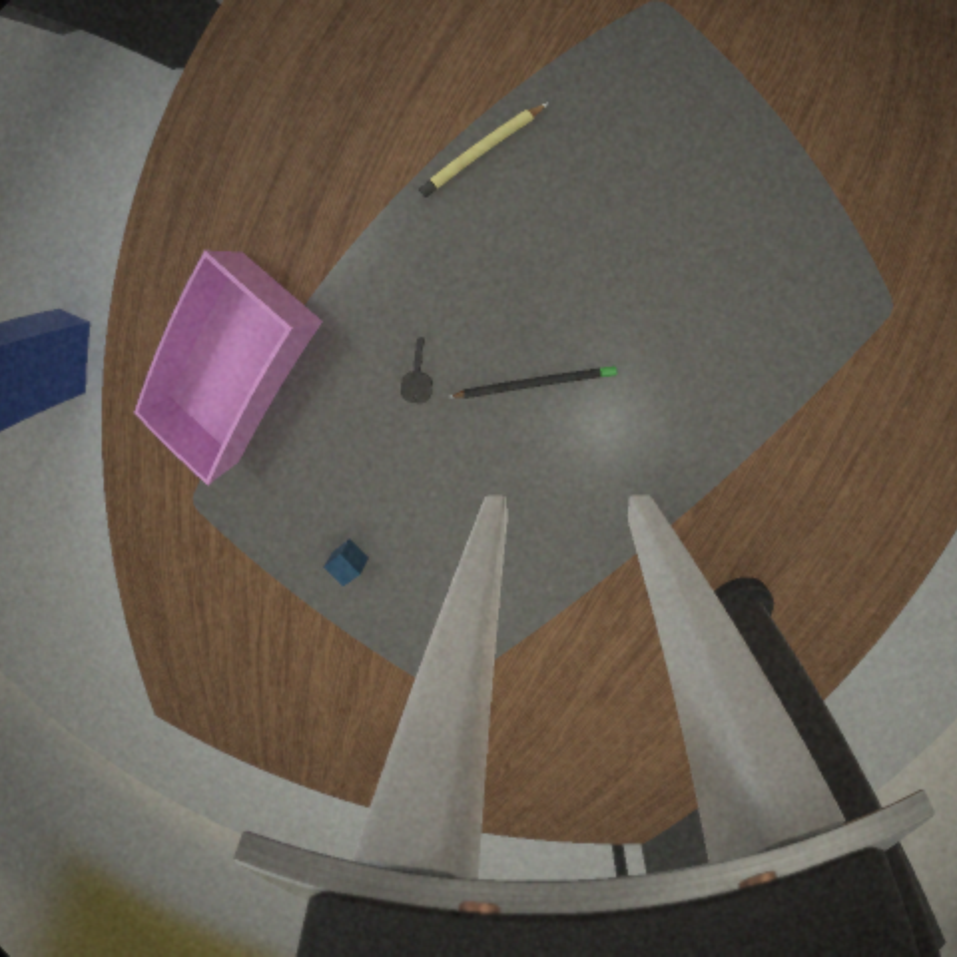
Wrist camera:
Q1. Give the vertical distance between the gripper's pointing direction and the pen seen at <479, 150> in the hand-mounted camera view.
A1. 17.7 centimetres up.

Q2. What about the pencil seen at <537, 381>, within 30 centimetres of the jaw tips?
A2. Yes.

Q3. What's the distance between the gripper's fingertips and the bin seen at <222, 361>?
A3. Roughly 36.8 centimetres.

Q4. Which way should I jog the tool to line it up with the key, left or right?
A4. Left.

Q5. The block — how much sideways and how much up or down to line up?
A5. 19.1 centimetres left and 16.9 centimetres down.

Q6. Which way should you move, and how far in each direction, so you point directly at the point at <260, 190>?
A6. 24.8 centimetres left and 17.6 centimetres up.

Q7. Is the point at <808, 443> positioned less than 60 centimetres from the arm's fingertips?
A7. Yes.

